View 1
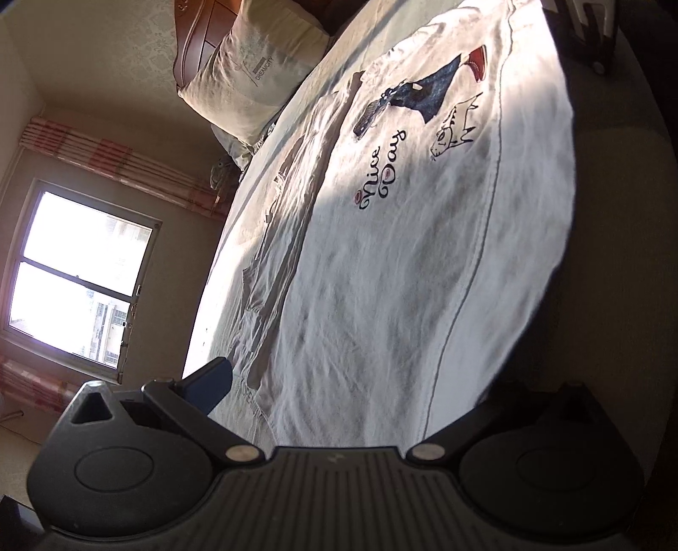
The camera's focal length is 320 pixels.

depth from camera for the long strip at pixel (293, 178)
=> 47.9 centimetres
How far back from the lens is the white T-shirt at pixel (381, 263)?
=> 21.7 centimetres
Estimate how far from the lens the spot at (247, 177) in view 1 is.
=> 131.8 centimetres
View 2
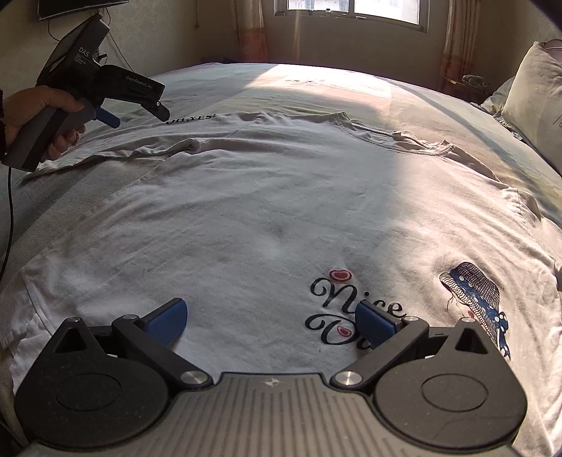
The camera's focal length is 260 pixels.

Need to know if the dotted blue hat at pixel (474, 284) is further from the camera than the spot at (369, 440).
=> yes
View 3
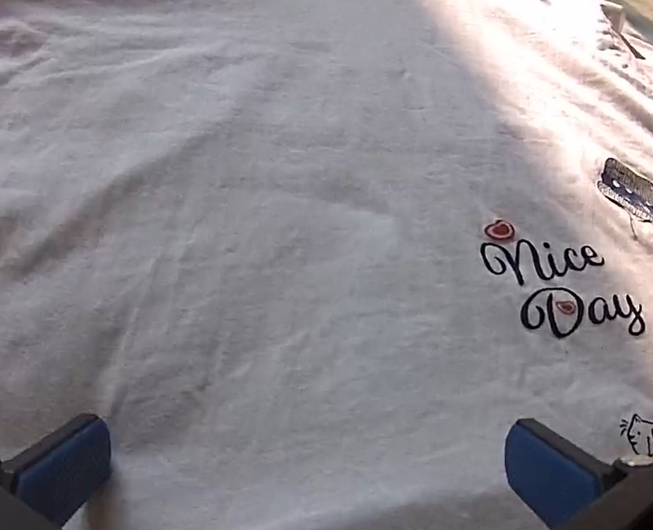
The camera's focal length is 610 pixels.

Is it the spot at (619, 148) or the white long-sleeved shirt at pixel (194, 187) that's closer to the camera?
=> the white long-sleeved shirt at pixel (194, 187)
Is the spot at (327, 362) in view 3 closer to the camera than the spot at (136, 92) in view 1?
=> yes
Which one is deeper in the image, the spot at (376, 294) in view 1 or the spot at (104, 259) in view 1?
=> the spot at (104, 259) in view 1
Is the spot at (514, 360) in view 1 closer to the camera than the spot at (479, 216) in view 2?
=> yes
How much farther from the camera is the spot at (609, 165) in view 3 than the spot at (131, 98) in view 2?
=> 6.8 centimetres
